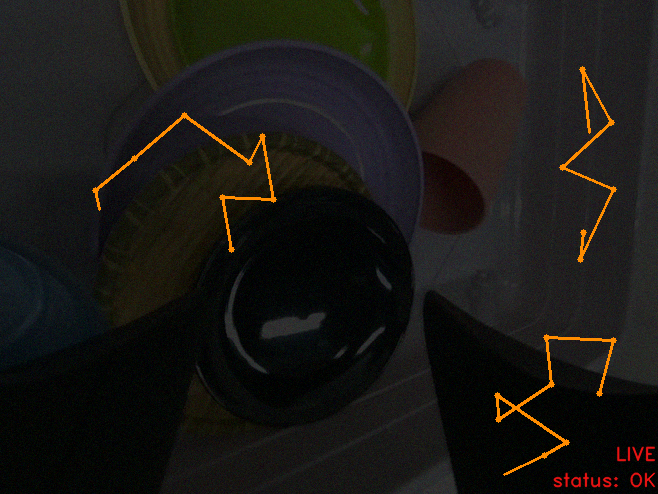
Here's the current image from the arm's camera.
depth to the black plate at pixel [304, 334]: 23.2 cm
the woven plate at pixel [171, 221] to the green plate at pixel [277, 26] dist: 14.6 cm
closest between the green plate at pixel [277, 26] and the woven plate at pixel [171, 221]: The woven plate
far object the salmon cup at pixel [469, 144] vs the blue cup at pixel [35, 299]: The salmon cup
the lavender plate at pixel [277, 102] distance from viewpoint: 21.3 cm
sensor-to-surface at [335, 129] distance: 23.4 cm
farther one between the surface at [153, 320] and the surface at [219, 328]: The surface at [219, 328]
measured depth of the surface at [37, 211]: 19.7 cm
